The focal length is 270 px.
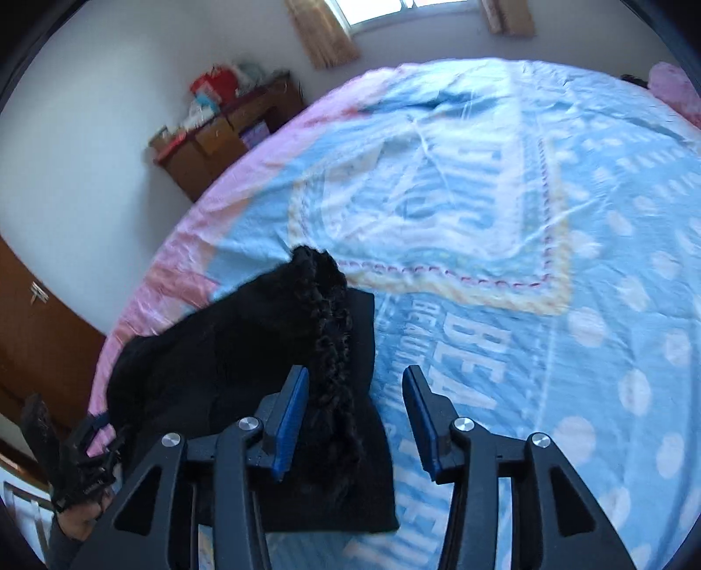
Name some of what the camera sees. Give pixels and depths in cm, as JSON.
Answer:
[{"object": "ruffled waistband", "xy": [329, 333], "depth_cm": 15.5}]

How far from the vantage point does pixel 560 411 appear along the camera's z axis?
4.15 inches

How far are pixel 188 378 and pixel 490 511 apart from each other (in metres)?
0.22

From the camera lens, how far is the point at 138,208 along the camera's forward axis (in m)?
1.40

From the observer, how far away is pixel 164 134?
1272 mm

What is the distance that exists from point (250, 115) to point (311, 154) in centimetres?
165.8

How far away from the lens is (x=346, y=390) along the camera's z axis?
139 millimetres

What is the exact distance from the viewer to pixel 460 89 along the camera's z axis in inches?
15.47

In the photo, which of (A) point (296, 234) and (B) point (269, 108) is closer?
(A) point (296, 234)

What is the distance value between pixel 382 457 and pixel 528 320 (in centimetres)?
12.0

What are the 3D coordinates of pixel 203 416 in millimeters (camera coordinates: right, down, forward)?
(-111, 86, 164)

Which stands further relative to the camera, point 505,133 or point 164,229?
point 164,229

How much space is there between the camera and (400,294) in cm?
19.0

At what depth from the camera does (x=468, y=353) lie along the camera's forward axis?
0.487ft

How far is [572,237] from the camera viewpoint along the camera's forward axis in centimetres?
15.3

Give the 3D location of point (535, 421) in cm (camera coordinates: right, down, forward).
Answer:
(9.9, 6.5, 11.0)

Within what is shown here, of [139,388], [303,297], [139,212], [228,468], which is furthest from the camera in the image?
[139,212]

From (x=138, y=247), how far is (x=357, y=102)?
1.83 m
